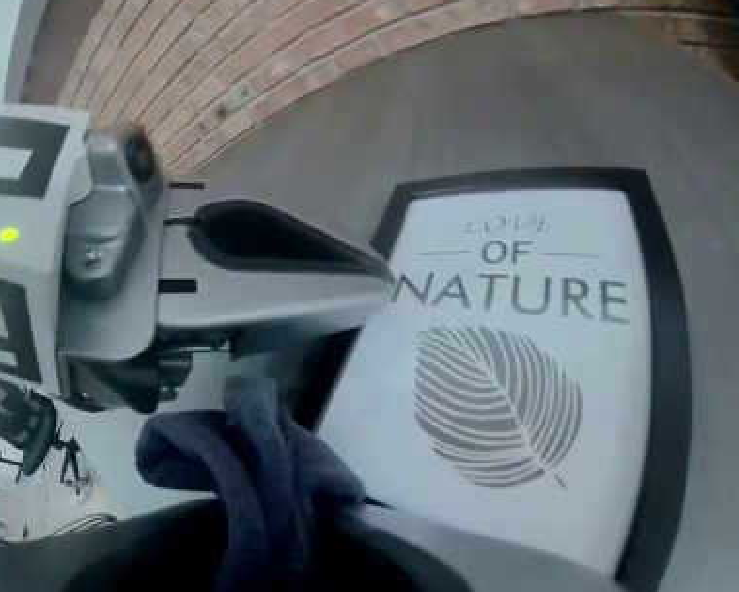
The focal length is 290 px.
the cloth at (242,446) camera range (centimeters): 7.3
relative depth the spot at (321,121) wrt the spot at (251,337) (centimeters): 34.8
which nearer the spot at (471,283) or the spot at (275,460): spot at (275,460)
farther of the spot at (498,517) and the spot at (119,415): spot at (119,415)
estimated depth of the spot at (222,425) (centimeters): 7.6
